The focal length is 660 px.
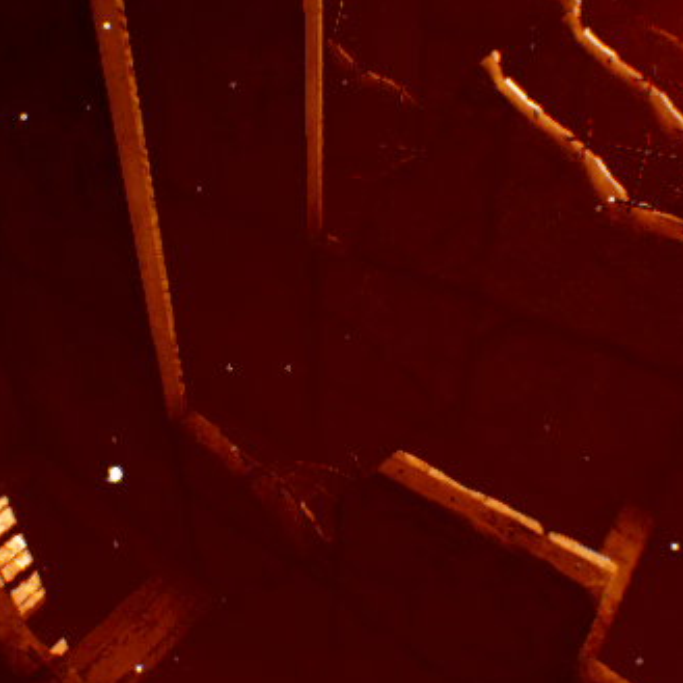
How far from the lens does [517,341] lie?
27.9 ft

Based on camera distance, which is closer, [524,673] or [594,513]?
[524,673]

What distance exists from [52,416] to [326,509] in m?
5.43

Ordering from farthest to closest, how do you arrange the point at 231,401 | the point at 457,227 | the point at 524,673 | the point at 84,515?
1. the point at 231,401
2. the point at 84,515
3. the point at 457,227
4. the point at 524,673

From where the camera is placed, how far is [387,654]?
8.14 m

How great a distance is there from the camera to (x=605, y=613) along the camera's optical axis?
7612 mm

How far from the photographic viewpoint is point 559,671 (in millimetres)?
6413

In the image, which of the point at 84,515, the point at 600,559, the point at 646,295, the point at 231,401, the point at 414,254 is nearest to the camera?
the point at 600,559

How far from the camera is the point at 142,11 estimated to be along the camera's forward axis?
9.16 meters

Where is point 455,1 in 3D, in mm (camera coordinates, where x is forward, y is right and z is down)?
(9184, 1551, -4760)

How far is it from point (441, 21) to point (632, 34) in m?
3.91

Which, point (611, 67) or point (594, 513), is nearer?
point (611, 67)

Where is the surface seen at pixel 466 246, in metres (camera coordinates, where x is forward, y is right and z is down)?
(8.21, 1.46, -1.18)

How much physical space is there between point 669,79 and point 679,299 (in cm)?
623

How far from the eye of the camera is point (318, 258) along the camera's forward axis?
9.70 metres

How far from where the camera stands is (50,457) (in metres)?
12.4

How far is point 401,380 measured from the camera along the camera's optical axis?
9996mm

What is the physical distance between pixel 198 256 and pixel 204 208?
107cm

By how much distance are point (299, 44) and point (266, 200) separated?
7.93 feet

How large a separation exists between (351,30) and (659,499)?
35.7 ft

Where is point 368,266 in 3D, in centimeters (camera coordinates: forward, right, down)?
(924, 33, -106)

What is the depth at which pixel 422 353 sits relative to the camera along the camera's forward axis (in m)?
9.48
